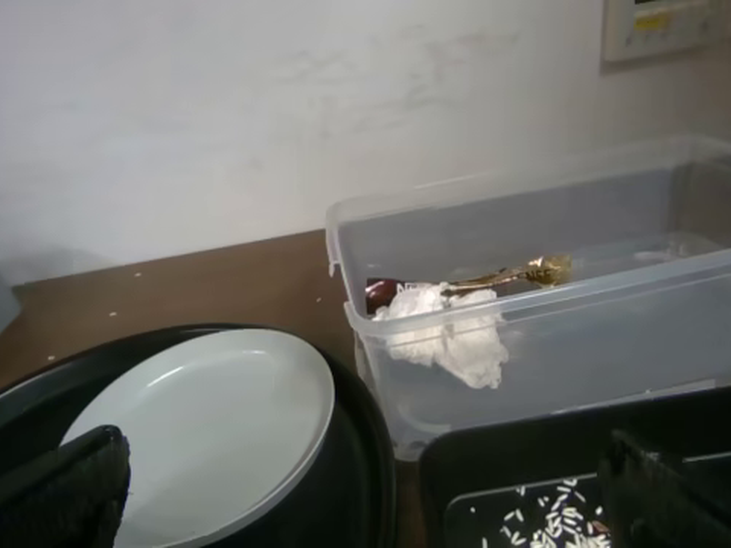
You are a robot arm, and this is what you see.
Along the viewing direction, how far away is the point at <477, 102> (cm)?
58.0 cm

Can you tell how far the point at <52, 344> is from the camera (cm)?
48.8 cm

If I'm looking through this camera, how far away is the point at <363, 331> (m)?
0.254 m

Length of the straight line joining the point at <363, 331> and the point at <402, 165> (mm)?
392 mm

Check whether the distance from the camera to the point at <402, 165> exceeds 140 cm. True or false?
False

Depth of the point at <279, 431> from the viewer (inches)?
13.0 in

